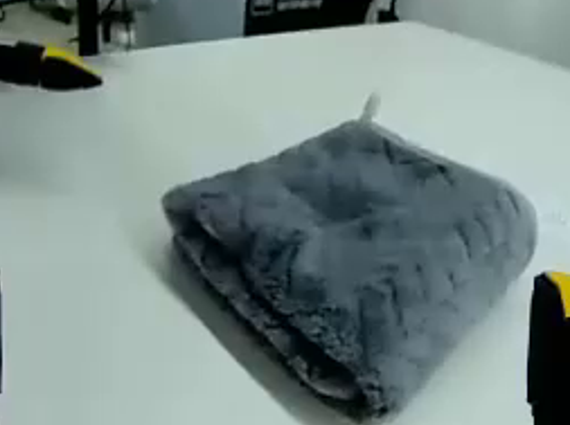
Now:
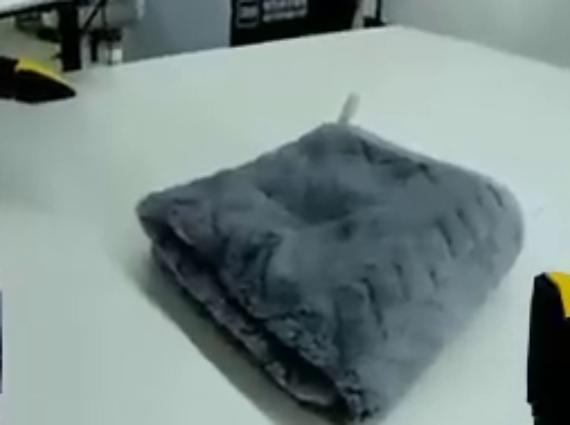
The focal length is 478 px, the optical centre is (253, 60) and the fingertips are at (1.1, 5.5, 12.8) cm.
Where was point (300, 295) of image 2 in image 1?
[326, 293]
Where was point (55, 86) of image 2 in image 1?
[82, 75]
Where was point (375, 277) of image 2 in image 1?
[398, 278]
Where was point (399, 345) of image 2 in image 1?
[418, 344]
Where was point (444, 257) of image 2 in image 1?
[462, 259]
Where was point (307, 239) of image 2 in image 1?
[331, 237]
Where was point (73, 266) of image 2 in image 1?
[94, 256]
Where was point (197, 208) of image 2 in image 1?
[225, 203]
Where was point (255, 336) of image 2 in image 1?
[278, 330]
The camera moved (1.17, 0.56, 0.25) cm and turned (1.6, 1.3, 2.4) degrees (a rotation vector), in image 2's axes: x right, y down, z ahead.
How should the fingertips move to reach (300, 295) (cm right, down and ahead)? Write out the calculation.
Match in image 1: (326, 293)
Lens distortion: too large to triangulate
Estimated depth ~ 18.4 cm
Right of the camera ~ 2.0 cm
Down from the camera ~ 10.0 cm
Offset = (right, down, depth) - fingertips = (2.0, 10.0, 18.4) - (1.1, 5.5, 12.8) = (0.9, 4.5, 5.6) cm
Would the fingertips close on that exact spot? no
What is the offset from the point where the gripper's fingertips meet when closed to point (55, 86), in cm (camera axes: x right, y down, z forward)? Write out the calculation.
Match in image 1: (82, 75)
Lens distortion: too large to triangulate
Estimated depth ~ 33.7 cm
Right of the camera ~ -14.9 cm
Down from the camera ~ 2.0 cm
Offset = (right, down, depth) - fingertips = (-14.9, 2.0, 33.7) - (1.1, 5.5, 12.8) = (-16.0, -3.5, 20.9) cm
Would the fingertips close on that exact spot? no
